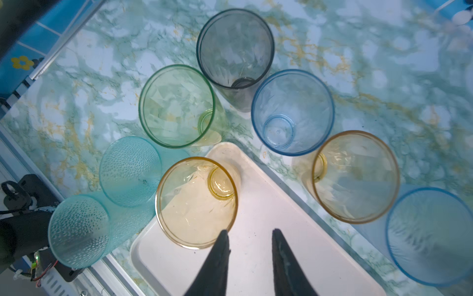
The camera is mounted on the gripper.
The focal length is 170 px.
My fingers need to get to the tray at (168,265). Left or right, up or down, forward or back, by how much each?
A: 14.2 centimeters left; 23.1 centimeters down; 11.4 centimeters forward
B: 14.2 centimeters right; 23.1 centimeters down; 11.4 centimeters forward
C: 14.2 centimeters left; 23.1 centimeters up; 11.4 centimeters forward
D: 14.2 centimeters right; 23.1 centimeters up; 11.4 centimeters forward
A
